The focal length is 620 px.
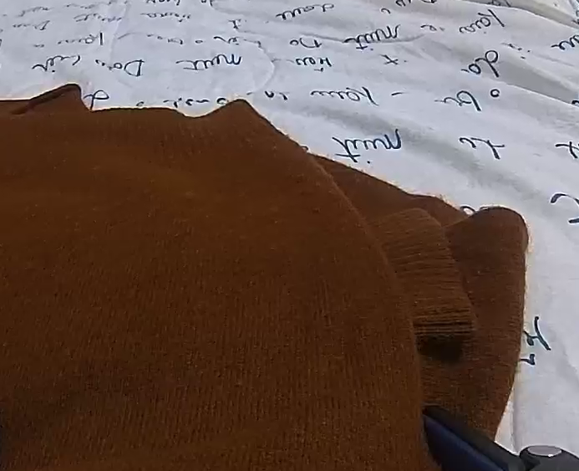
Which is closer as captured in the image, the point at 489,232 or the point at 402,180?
the point at 489,232

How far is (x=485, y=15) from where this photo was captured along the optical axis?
511 mm

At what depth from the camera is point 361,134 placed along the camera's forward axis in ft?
1.013

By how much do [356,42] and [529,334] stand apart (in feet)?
1.033

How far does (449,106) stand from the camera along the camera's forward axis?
1.138 ft

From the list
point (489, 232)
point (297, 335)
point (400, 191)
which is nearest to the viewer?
point (297, 335)

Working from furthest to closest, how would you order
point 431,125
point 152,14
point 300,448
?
point 152,14, point 431,125, point 300,448

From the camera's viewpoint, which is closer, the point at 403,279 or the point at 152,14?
the point at 403,279

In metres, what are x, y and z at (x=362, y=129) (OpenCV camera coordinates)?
(0.038, -0.054, 0.314)

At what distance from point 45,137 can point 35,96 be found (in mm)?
84

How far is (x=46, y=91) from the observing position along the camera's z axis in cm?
34.8

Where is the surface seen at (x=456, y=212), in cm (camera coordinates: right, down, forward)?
(6.2, -0.9, 22.6)

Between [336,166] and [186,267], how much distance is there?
11.4cm

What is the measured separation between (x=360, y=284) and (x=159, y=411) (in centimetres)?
6.3

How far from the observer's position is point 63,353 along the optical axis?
14.4 cm

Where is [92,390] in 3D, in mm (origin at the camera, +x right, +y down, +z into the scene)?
(-46, 36, 138)

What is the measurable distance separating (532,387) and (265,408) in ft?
0.270

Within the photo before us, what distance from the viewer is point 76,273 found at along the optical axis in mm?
169

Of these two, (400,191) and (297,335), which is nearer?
(297,335)

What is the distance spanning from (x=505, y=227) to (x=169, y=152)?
13.7 centimetres

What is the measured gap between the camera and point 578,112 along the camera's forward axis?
32.5cm

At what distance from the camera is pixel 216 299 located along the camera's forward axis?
6.41 inches

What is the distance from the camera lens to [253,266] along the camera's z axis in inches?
6.87
